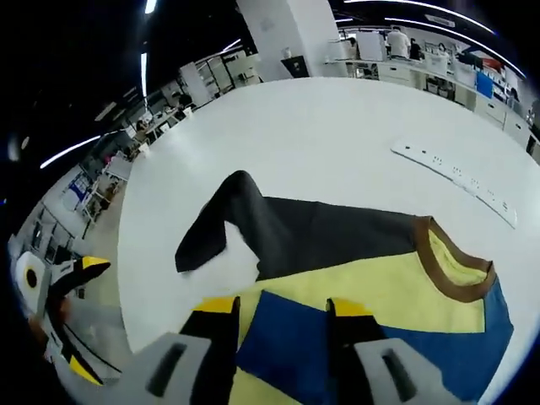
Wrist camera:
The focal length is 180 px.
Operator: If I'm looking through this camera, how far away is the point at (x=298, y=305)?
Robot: 15 centimetres
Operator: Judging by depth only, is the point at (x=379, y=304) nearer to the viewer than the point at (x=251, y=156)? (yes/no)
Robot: yes
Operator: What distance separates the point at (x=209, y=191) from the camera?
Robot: 33 centimetres
